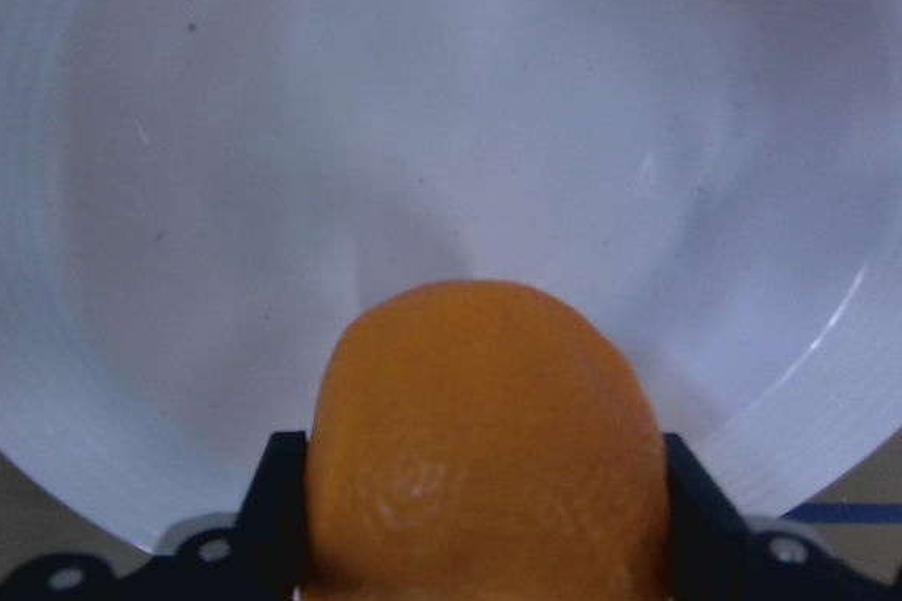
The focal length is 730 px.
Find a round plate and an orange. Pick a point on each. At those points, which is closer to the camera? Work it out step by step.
Round plate: at (224, 98), depth ≈ 14.0 cm
Orange: at (486, 464), depth ≈ 11.2 cm
Compare the depths: 11.2 < 14.0
Answer: orange
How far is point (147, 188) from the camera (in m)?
0.14
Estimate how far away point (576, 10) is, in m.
0.14
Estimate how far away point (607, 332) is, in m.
0.18
